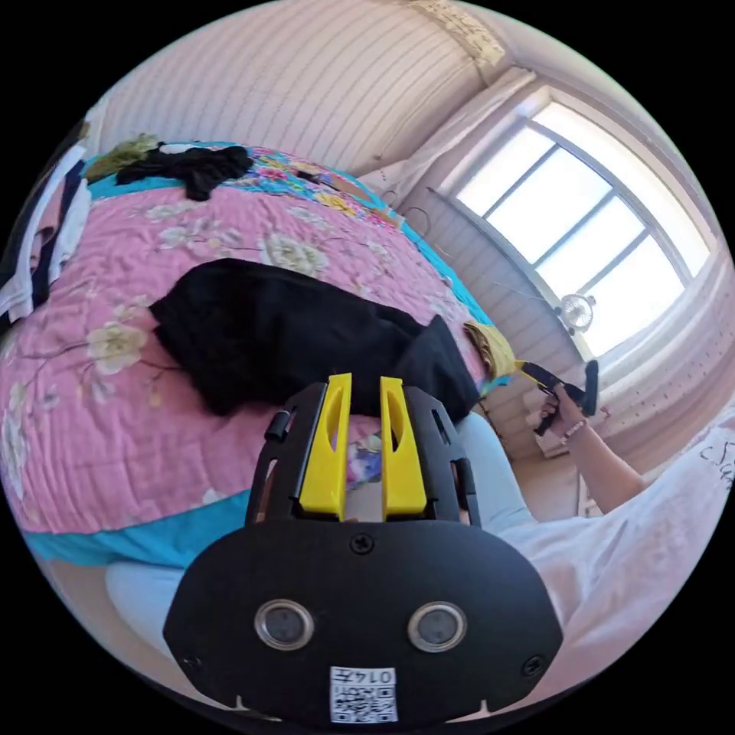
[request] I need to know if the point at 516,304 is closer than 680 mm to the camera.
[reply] No
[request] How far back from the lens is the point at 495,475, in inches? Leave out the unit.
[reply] 15.3
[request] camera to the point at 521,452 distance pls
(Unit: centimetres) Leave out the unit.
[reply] 157.9
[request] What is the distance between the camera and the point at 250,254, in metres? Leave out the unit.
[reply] 0.404
